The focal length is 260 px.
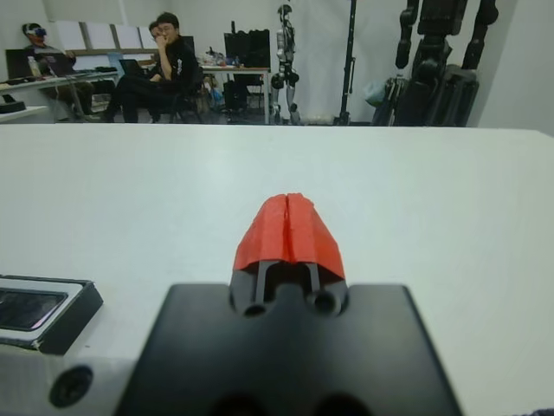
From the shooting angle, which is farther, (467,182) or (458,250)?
(467,182)

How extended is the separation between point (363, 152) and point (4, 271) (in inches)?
18.74

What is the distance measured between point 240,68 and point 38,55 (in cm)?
177.2

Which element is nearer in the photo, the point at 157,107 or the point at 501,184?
the point at 501,184

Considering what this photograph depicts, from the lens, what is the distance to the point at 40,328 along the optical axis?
133 millimetres

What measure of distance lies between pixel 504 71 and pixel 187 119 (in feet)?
8.49

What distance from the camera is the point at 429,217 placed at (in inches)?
10.59

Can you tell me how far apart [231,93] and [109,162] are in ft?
9.58

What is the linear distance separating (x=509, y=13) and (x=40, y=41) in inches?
152.58

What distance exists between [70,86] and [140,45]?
3.906 ft

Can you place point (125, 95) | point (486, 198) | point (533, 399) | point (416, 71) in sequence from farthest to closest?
point (125, 95) > point (416, 71) > point (486, 198) > point (533, 399)

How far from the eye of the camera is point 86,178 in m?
0.37

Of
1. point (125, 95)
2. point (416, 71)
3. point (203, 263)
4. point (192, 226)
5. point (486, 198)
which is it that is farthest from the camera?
point (125, 95)

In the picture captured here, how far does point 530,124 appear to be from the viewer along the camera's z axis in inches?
61.44

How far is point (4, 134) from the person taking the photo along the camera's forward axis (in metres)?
0.61

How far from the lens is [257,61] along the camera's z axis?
8.593 feet

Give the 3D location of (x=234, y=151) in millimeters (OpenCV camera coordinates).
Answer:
(-94, -134, 472)

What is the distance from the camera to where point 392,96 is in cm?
213.4

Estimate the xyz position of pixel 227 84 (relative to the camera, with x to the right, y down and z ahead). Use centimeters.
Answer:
(-66.1, -158.4, 292.3)

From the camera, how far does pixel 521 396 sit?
4.82 inches

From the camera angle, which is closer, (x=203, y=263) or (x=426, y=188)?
(x=203, y=263)

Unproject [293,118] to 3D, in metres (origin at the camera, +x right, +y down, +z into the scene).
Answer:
(0.082, -1.042, 2.536)

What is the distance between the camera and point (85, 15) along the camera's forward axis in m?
2.78
